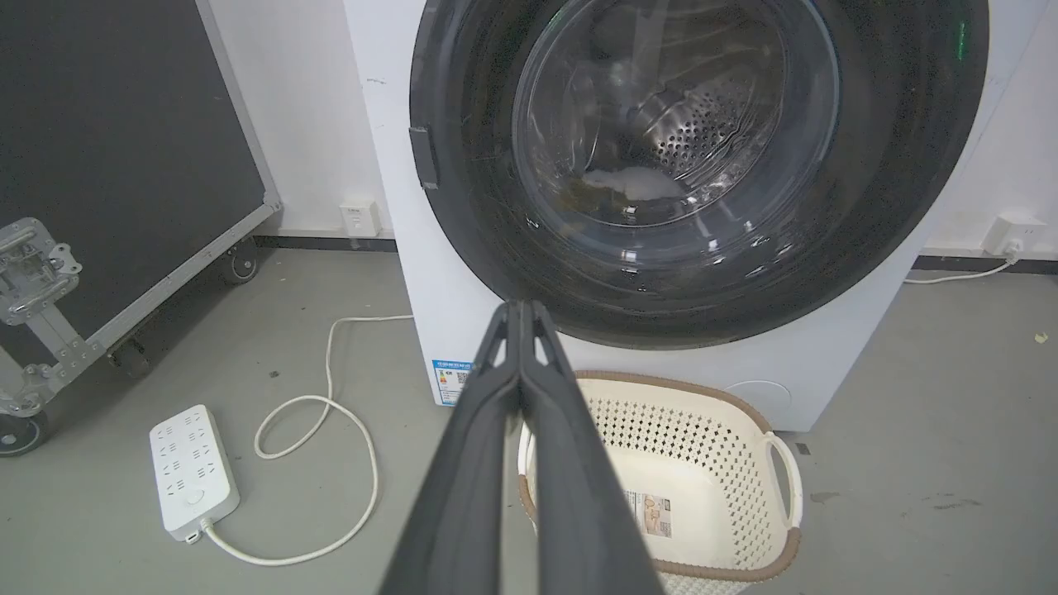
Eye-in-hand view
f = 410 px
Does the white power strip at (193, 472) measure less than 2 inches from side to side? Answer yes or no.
No.

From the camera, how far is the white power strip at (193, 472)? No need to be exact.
I'd say 24 inches.

